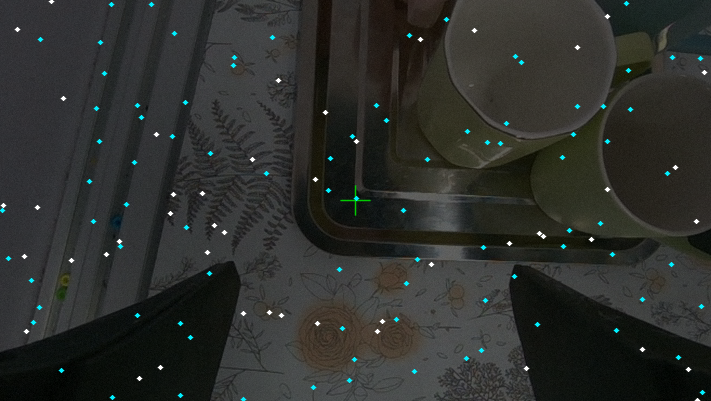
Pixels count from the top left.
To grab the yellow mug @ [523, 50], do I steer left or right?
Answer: right
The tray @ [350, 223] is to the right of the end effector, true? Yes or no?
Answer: no
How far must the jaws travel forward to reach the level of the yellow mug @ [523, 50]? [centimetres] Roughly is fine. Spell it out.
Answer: seventeen centimetres
